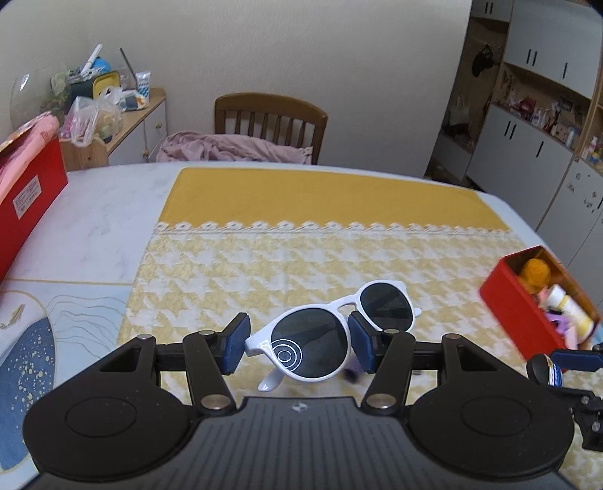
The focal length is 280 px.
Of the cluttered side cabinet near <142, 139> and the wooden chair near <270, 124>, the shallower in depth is the cluttered side cabinet.
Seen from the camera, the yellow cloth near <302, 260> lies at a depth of 34.4 cm.
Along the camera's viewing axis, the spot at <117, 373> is 6.2 cm out.
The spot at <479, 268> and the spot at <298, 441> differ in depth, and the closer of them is the spot at <298, 441>.
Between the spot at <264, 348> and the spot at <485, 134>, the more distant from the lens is the spot at <485, 134>.
